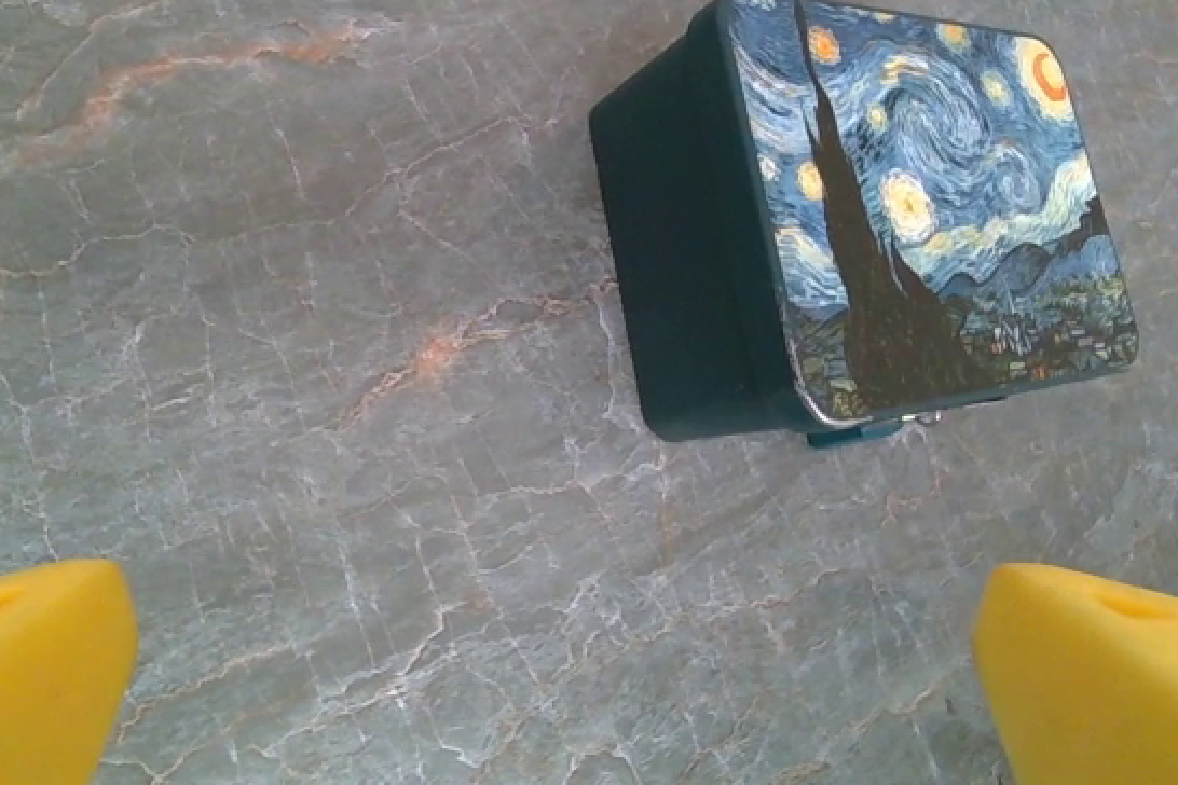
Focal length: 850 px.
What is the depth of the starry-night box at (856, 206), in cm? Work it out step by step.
Real span ≈ 12.8 cm
Endpoints: (815, 0), (899, 420)
Span in the image = √((899 − 815)² + (420 − 0)²) = 428 px
Distance = focal length × real span ÷ span in the image = 850 × 12.8 ÷ 428 = 25.4 cm
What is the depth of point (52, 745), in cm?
8.1
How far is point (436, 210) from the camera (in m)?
0.264
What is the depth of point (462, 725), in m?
0.229
